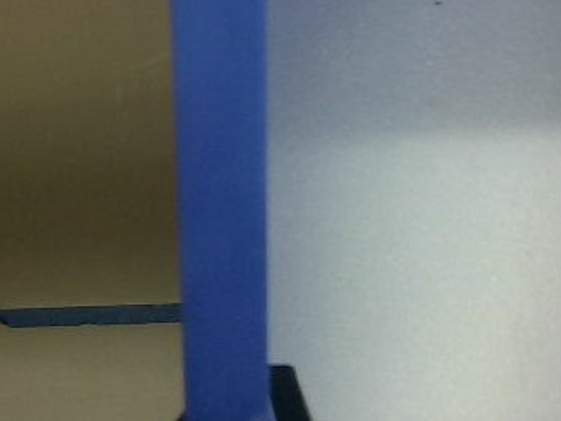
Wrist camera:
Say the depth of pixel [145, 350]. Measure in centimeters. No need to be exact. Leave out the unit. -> 39
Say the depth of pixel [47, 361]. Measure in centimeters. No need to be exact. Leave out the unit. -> 39
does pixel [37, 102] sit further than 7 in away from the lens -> Yes
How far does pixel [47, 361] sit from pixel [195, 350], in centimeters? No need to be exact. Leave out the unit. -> 31
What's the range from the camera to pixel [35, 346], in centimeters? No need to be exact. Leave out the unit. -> 39
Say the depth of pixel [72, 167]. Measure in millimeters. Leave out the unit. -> 363
